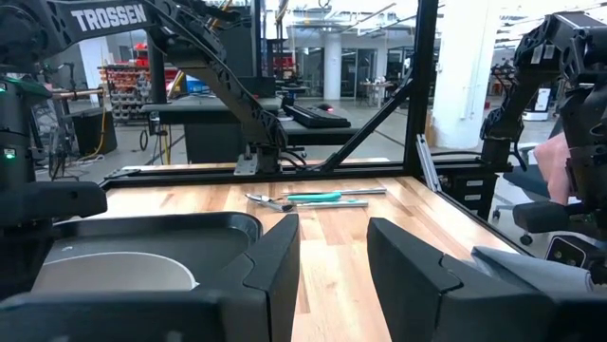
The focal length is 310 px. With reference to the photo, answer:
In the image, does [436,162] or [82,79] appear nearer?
[436,162]

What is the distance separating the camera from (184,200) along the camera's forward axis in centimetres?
61.0

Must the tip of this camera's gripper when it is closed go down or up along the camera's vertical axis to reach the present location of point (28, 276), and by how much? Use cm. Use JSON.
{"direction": "down", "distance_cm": 6.9}

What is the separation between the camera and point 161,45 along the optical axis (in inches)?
19.26

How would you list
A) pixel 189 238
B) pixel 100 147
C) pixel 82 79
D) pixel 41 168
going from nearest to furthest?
1. pixel 189 238
2. pixel 41 168
3. pixel 100 147
4. pixel 82 79

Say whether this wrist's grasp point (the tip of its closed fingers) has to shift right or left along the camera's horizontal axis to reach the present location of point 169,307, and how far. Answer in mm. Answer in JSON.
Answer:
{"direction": "left", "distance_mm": 26}

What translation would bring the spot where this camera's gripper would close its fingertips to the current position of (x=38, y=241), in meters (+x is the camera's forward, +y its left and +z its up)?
(0.152, 0.241, -0.039)

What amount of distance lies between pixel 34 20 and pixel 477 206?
879 mm

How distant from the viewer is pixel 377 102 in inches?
175.73

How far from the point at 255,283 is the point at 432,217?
1.796 feet

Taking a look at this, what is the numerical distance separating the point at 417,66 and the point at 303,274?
515 millimetres

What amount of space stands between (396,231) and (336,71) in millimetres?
4553

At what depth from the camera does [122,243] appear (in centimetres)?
46.2

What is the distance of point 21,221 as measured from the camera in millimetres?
246

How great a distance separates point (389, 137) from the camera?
11.474ft

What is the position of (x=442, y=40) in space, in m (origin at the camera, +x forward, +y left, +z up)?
(3.408, -1.525, 1.490)

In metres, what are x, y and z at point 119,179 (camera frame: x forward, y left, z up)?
(0.683, 0.419, -0.012)

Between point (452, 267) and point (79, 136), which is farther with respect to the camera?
point (79, 136)

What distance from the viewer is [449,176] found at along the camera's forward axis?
2.463 ft

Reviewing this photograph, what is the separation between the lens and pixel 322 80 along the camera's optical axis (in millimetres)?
4464

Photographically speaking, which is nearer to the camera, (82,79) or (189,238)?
(189,238)

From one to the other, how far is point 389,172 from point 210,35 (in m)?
0.485

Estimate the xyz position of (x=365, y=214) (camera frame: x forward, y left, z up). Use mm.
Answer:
(563, -109, -74)

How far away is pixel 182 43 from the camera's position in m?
0.498

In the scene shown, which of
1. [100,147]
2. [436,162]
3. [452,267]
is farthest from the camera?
[100,147]

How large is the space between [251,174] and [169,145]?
2.077 ft

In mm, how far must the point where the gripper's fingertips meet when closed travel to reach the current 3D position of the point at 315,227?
416
